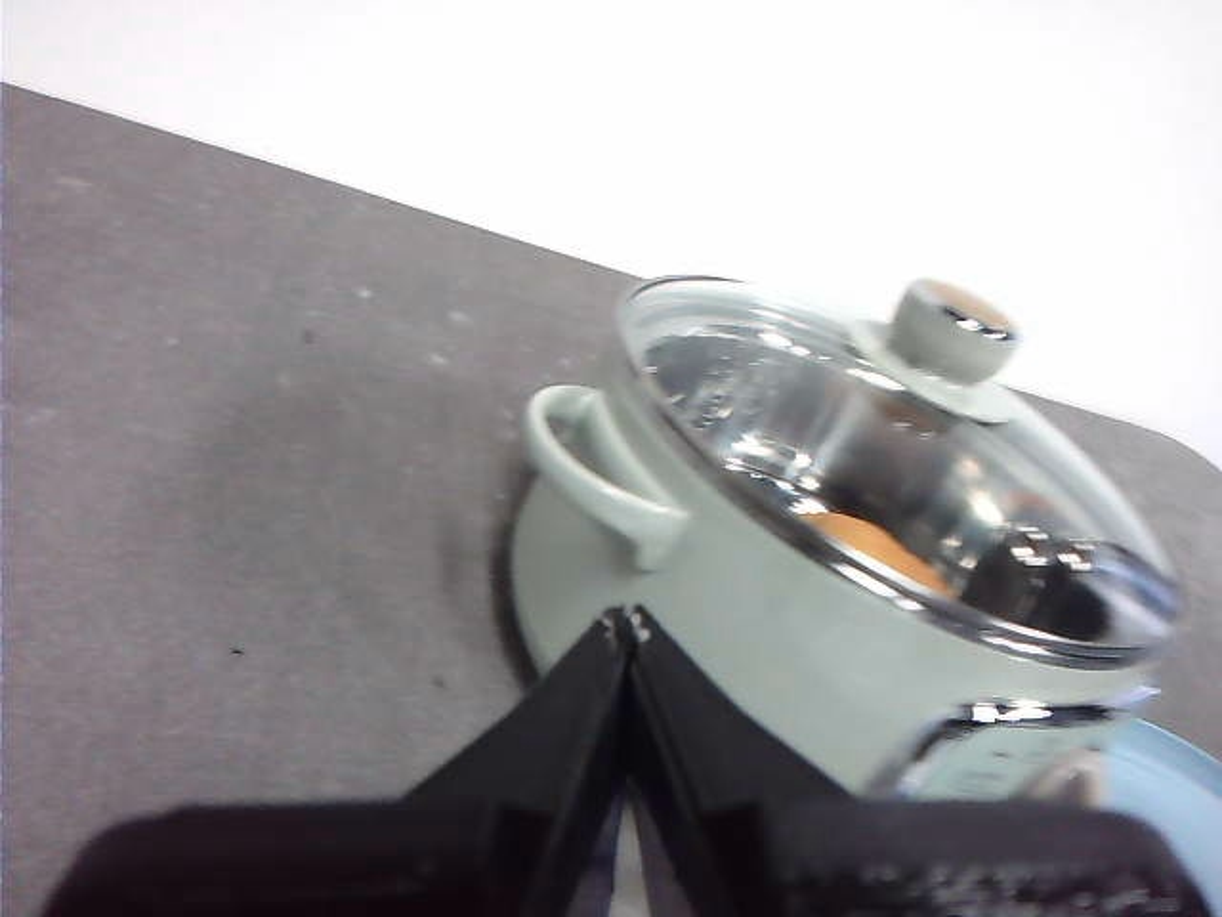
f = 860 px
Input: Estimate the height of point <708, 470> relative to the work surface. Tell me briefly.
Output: Measured up from the work surface, point <708, 470> is at 13.5 centimeters.
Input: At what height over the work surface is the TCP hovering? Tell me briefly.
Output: To bring its tips level with the work surface, the hand must descend 16.9 centimeters.
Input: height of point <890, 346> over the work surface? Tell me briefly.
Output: Point <890, 346> is 16.6 centimeters above the work surface.
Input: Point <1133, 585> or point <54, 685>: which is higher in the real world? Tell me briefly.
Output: The one that's higher is point <1133, 585>.
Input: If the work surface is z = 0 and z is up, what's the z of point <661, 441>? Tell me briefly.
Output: Measured up from the work surface, point <661, 441> is at 13.1 centimeters.
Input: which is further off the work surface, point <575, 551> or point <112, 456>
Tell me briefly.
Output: The one that's higher is point <575, 551>.
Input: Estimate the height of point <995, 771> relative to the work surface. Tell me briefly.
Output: Measured up from the work surface, point <995, 771> is at 9.5 centimeters.
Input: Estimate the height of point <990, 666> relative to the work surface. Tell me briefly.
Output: Relative to the work surface, the height of point <990, 666> is 12.5 centimeters.
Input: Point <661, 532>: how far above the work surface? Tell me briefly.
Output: Measured up from the work surface, point <661, 532> is at 11.3 centimeters.
